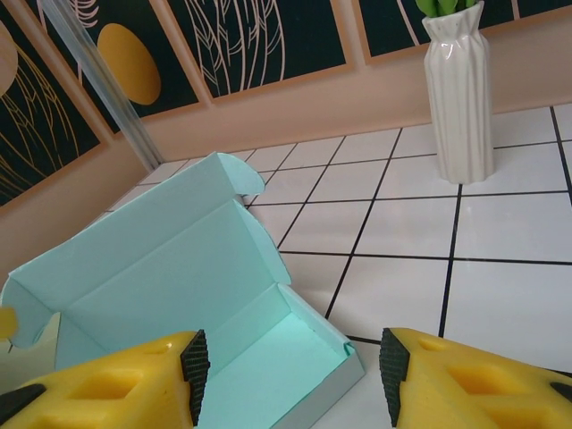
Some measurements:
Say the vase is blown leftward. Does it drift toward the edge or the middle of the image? The middle.
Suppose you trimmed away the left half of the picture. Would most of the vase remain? Yes.
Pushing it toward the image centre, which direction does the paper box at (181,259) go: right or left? Right.
